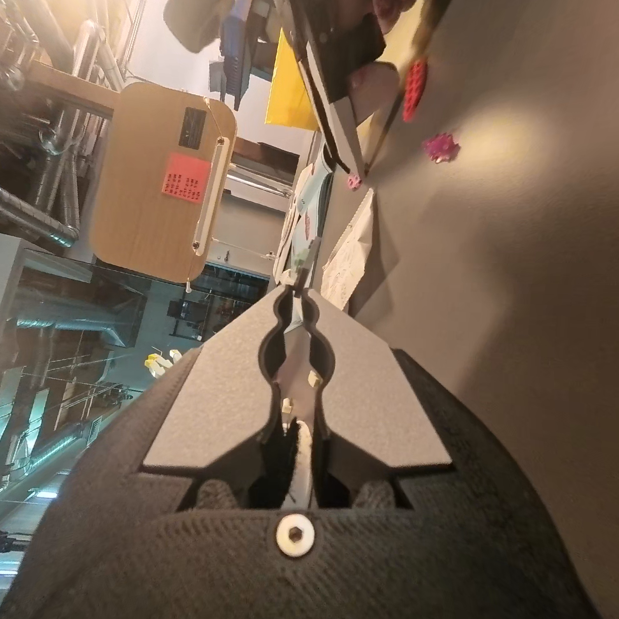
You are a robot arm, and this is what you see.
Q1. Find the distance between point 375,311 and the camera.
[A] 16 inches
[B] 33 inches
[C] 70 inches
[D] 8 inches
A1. [D]

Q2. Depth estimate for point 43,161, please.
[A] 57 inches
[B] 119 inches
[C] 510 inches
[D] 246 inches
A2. [B]

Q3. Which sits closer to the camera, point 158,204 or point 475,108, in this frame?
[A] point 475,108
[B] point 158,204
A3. [A]

